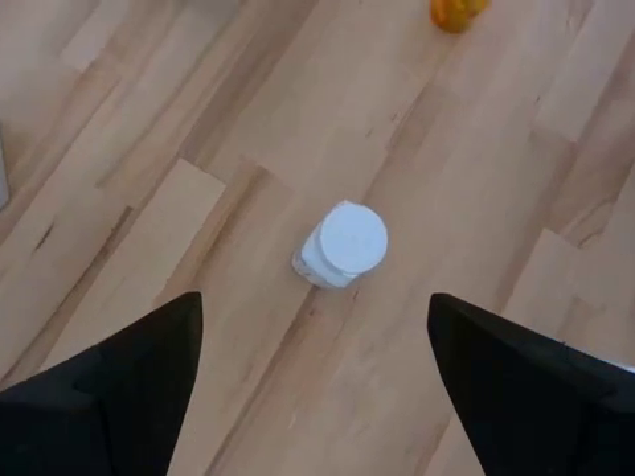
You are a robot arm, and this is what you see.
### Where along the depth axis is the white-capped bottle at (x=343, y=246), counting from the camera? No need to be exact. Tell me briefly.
Depth: 24 cm.

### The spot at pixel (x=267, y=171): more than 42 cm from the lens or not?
no

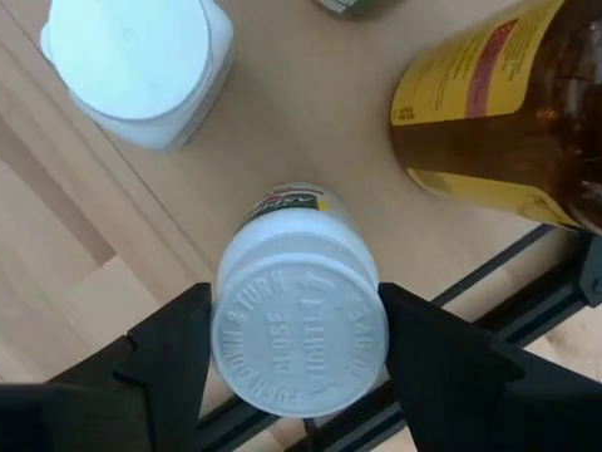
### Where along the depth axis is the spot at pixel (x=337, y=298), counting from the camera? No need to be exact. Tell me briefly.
Depth: 9 cm.

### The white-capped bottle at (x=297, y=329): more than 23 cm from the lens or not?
no

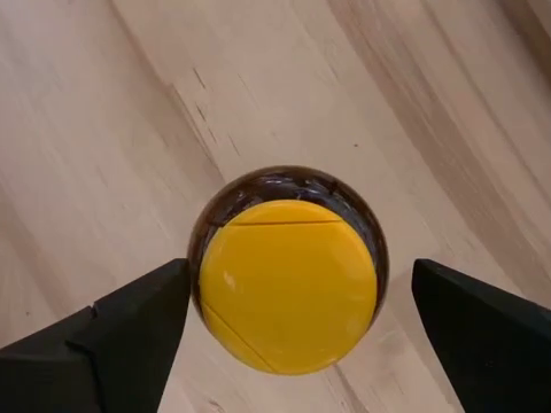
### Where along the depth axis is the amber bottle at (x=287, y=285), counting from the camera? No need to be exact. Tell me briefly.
Depth: 9 cm.

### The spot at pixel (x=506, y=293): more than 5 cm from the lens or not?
yes

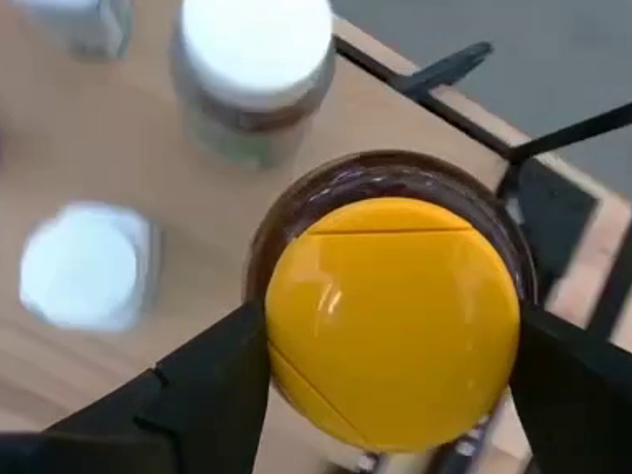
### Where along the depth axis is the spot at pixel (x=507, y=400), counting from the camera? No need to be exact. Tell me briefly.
Depth: 34 cm.

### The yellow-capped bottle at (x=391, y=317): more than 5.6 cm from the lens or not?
yes

